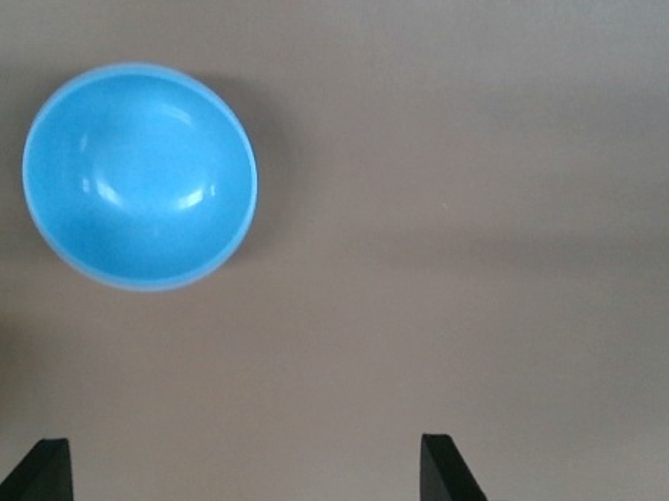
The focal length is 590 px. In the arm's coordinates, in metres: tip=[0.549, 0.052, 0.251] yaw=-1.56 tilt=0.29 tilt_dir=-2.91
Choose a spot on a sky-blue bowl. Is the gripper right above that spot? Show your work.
Sky-blue bowl: at (140, 172)
Going straight down, the gripper lands at: (245, 206)
Offset right in the image ≈ -0.068 m
Offset up in the image ≈ 0.012 m
Image right, in the arm's axes = (cos(yaw), sin(yaw)) = (cos(-1.56), sin(-1.56)) = (0.011, -1.000)
Image up, in the arm's axes = (-sin(yaw), cos(yaw)) = (1.000, 0.011)
Move = offset right * image right + offset up * image up = -0.068 * (0.011, -1.000) + 0.012 * (1.000, 0.011) = (0.011, 0.068) m
Target = tip + move = (0.549, 0.052) + (0.011, 0.068) = (0.560, 0.120) m
Distance to move = sqrt(0.011^2 + 0.068^2) = 0.069 m
Lined up (within 0.02 m)? 0.069 >= 0.02, so no
